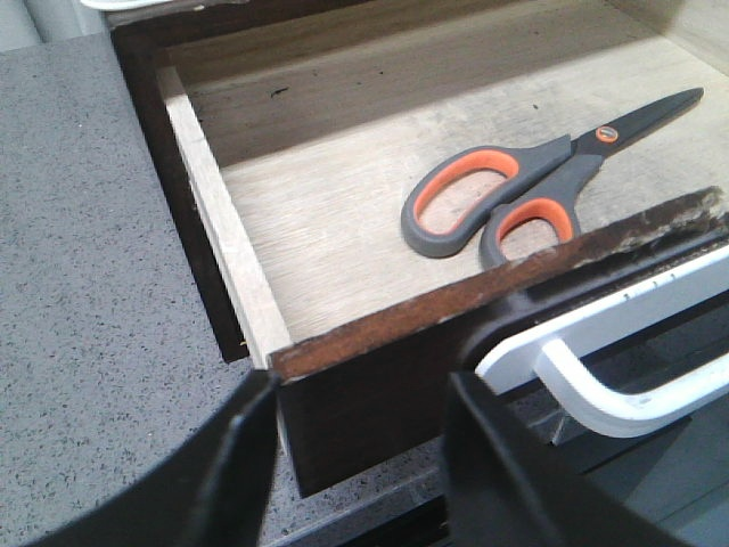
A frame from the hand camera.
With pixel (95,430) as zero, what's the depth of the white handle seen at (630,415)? about -17.0 cm
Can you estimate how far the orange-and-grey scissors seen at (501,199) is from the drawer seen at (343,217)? about 7.5 cm
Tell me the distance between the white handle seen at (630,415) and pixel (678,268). about 5.0 cm
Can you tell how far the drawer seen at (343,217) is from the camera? about 26.8 cm
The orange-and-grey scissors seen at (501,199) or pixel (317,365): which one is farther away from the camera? the orange-and-grey scissors seen at (501,199)
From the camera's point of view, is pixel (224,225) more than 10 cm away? yes
